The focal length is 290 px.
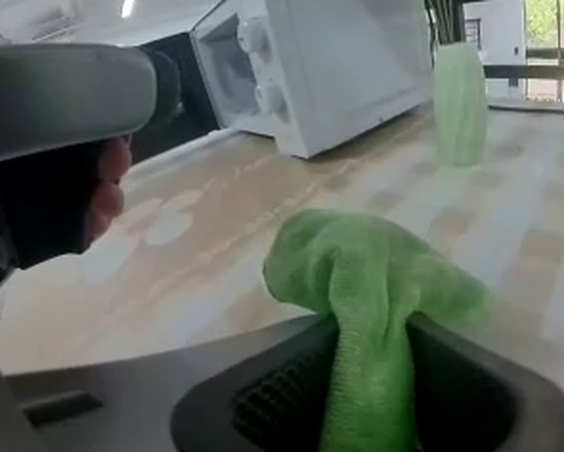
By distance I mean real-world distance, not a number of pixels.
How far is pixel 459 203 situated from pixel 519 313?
0.116 meters

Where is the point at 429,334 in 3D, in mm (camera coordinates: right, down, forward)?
(45, 36, 83)

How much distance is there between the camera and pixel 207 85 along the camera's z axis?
638mm

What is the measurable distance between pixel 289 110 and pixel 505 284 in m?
0.289

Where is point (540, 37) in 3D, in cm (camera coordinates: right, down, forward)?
(487.5, -367.2, 335.9)

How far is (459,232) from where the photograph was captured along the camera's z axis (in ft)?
0.613

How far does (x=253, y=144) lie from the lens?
53.5 cm

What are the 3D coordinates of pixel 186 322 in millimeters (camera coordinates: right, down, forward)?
(-70, 70, 217)

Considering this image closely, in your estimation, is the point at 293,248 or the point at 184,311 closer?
the point at 293,248

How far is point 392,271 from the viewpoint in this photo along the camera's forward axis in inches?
4.11

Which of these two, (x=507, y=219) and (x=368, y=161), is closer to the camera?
(x=507, y=219)

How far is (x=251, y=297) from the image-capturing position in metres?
0.216

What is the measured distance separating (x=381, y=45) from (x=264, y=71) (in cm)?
17.1

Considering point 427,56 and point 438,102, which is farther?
point 427,56

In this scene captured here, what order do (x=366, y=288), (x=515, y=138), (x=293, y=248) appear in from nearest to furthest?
(x=366, y=288), (x=293, y=248), (x=515, y=138)

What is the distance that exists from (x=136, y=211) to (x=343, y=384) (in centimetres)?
42.4

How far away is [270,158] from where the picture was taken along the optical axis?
445mm

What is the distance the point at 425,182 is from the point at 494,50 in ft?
21.807

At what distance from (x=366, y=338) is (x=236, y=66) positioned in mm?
700

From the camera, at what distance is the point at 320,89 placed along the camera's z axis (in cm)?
32.4

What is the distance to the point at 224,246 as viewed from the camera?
28.5cm

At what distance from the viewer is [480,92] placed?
203 mm

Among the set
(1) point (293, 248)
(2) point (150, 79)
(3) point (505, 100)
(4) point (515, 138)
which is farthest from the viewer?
(3) point (505, 100)
